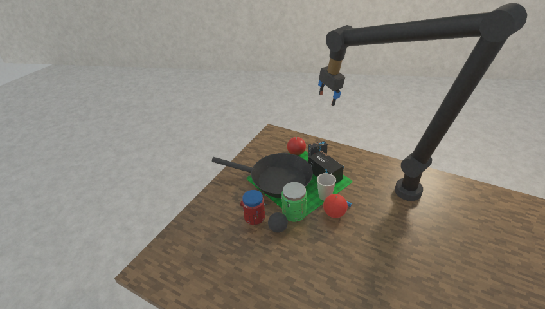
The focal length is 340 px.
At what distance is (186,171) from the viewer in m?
2.776

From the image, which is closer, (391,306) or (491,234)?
(391,306)

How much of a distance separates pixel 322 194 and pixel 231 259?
39.6 cm

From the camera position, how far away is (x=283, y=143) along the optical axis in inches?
60.24

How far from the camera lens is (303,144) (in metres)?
1.419

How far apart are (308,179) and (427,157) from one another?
42.4 centimetres

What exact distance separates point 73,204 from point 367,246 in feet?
7.598

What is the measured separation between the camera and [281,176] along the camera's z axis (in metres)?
1.349

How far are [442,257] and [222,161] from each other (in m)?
0.837

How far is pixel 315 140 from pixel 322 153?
0.207 meters

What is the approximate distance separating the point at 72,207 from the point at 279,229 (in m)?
2.067

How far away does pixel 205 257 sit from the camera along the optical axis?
1070 mm

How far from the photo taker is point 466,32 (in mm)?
848

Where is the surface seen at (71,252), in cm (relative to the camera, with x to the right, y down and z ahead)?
(-130.7, 63.4, 218.9)

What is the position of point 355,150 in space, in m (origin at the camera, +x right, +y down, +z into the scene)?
(0.361, -0.018, 1.472)

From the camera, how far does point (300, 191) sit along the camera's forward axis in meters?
1.117

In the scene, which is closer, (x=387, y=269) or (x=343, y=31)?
(x=387, y=269)

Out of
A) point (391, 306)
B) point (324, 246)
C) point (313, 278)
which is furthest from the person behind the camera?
point (324, 246)

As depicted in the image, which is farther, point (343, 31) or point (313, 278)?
point (343, 31)

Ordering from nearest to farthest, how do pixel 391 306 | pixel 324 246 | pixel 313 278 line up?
pixel 391 306, pixel 313 278, pixel 324 246

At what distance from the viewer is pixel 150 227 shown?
232.4 cm

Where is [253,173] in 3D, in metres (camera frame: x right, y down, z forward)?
(-0.075, 0.075, 1.322)

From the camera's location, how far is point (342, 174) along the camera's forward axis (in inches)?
51.27
